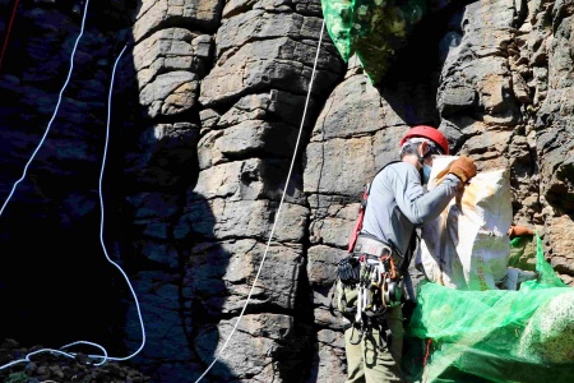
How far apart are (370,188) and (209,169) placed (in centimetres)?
446

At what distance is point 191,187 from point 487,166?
441 cm

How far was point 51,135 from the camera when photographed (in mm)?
12416

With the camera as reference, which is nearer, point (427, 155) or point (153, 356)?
point (427, 155)

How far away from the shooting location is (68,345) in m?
10.6

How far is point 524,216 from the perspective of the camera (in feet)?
29.1

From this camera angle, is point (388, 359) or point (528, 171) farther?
point (528, 171)

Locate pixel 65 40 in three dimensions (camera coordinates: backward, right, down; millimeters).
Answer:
(-13020, -3150, -2171)

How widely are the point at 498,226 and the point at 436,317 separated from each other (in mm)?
974

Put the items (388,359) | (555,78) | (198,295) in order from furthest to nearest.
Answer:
(198,295)
(555,78)
(388,359)

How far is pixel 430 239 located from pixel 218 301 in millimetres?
3950

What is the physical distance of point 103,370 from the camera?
10498 mm

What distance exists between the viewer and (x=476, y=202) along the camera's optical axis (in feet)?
24.7

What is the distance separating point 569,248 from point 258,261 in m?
3.87

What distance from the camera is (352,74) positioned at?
11248 millimetres

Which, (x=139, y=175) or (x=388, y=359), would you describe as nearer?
(x=388, y=359)

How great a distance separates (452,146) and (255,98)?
287 centimetres

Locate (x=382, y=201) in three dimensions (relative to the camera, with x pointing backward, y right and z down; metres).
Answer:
(-7.55, 0.80, 0.08)

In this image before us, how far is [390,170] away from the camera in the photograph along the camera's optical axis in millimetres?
7700

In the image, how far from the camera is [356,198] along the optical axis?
1052 cm

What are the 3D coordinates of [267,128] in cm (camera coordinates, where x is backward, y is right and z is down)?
(-1122, -24, -79)

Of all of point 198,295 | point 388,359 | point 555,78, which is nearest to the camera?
point 388,359

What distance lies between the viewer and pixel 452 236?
773cm
